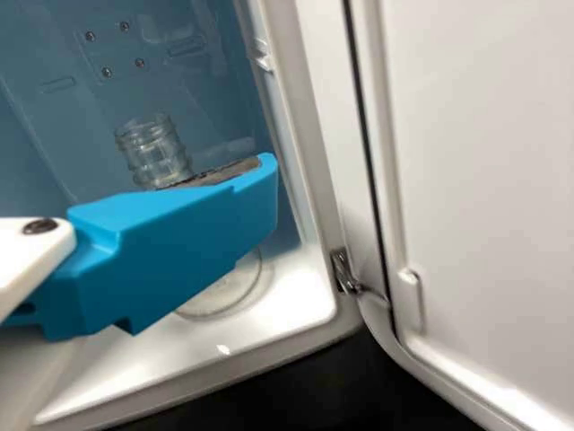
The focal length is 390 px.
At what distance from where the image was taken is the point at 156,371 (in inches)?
10.06

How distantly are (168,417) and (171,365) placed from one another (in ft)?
0.10

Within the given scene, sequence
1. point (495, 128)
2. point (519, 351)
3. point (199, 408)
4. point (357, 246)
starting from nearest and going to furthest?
point (495, 128), point (519, 351), point (357, 246), point (199, 408)

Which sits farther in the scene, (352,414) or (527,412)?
(352,414)

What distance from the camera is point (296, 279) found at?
29.4cm

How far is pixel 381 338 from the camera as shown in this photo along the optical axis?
0.775ft

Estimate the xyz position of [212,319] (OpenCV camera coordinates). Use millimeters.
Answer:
(-54, 75, 281)

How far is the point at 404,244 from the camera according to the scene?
0.19 metres

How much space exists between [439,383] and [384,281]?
0.06 metres

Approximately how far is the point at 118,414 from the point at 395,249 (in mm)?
209

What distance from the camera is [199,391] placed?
26.0 cm

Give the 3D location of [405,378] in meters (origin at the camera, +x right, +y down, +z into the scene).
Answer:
(0.070, 0.098, 0.234)

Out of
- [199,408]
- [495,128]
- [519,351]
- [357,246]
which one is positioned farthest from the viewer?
[199,408]

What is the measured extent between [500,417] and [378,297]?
76 mm

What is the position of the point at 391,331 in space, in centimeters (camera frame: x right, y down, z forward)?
(6.0, 6.7, 22.5)

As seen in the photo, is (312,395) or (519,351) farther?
(312,395)

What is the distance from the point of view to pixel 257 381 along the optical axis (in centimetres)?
26.0

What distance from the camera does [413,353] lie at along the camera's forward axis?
214mm

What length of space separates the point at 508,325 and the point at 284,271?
17.0 cm

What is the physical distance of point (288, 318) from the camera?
10.43 inches

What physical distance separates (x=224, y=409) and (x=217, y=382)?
0.02m

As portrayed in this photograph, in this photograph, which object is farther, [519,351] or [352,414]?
[352,414]

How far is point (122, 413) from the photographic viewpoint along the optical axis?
0.26 m
